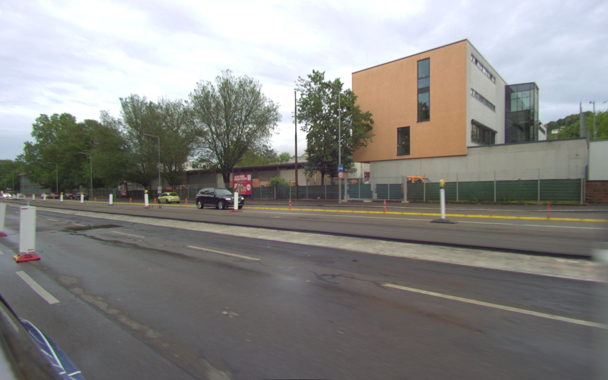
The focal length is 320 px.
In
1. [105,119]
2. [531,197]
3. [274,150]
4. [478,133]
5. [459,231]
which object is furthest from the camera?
[105,119]

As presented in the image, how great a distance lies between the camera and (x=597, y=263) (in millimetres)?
5842

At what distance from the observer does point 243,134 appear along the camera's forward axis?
4028 cm

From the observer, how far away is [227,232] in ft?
39.7

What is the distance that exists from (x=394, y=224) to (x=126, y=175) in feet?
196

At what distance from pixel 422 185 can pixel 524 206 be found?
717cm

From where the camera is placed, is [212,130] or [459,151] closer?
[459,151]

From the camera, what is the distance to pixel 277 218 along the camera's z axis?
15.7m

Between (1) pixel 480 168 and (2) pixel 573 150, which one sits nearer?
(2) pixel 573 150

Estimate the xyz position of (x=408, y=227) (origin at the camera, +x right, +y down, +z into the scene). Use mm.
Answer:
(3686, 1264, 10710)

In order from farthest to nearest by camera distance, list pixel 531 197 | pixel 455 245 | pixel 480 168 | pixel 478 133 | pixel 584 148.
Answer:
pixel 478 133, pixel 480 168, pixel 584 148, pixel 531 197, pixel 455 245

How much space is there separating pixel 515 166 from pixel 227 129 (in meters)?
31.6

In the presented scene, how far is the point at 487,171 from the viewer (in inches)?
1077

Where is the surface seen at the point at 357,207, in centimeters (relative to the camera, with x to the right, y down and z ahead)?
(495, 155, 2688)

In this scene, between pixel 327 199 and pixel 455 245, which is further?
pixel 327 199

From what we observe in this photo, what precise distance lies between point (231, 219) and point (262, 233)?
5.04 m

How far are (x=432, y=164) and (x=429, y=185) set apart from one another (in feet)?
19.3

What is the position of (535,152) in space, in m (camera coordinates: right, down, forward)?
(18.70, -2.83, 25.08)

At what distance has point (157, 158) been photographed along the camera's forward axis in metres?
50.4

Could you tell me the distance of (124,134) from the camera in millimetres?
63640

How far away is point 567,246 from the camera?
6968 millimetres

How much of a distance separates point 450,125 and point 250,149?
2564 centimetres

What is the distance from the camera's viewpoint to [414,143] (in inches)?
1243
